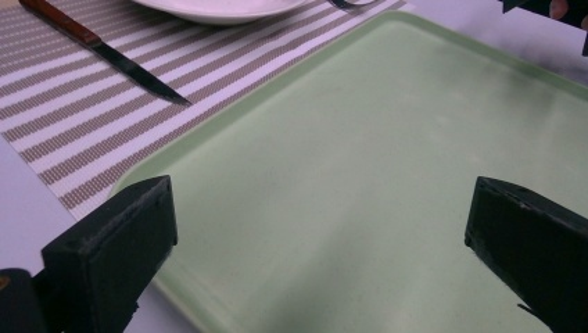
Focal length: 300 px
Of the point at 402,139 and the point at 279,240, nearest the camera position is the point at 279,240.
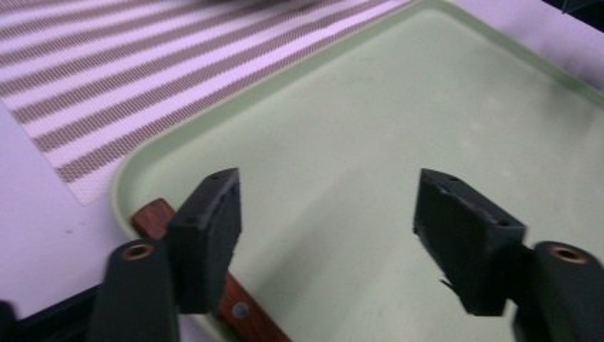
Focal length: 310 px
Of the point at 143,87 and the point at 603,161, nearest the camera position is the point at 143,87.
